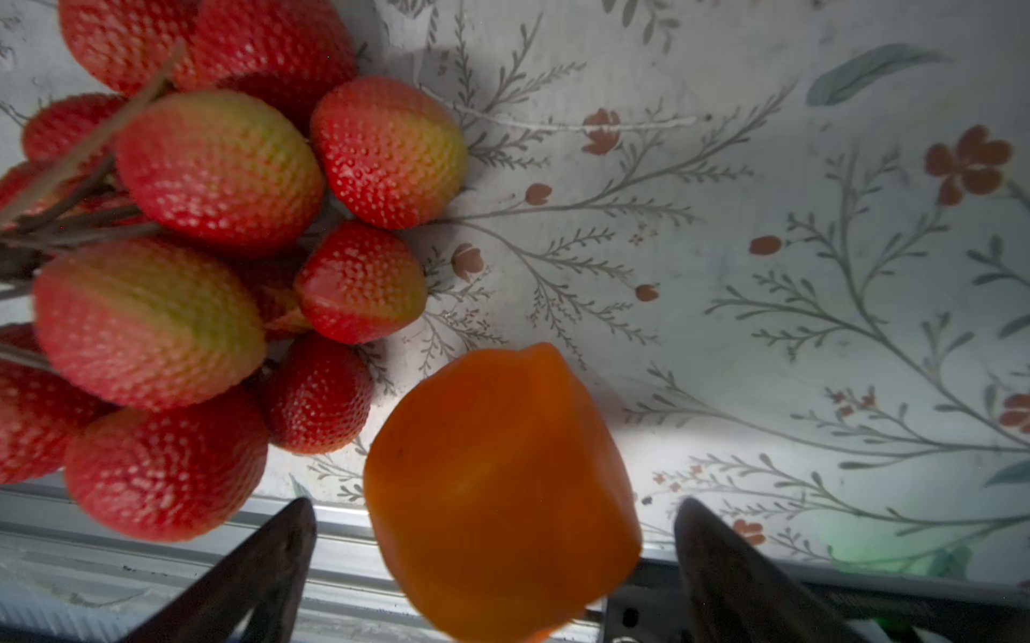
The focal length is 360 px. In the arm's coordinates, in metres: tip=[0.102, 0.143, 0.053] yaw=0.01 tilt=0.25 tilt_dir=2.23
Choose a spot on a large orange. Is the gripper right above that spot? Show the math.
Large orange: at (491, 439)
Going straight down, the gripper lands at: (503, 522)
Error right in the image ≈ -0.002 m
Error up in the image ≈ 0.027 m
Image right, in the arm's axes = (cos(yaw), sin(yaw)) = (cos(0.01), sin(0.01)) = (1.000, 0.010)
Image up, in the arm's axes = (-sin(yaw), cos(yaw)) = (-0.010, 1.000)
Move = error right · image right + error up · image up = -0.002 · (1.000, 0.010) + 0.027 · (-0.010, 1.000) = (-0.002, 0.027) m
Target = tip + move = (0.102, 0.143) + (-0.002, 0.027) = (0.100, 0.170) m
Length of the move = √((-0.002)² + 0.027²) = 0.027 m
Lined up (within 0.02 m)? 0.027 ≥ 0.02, so no
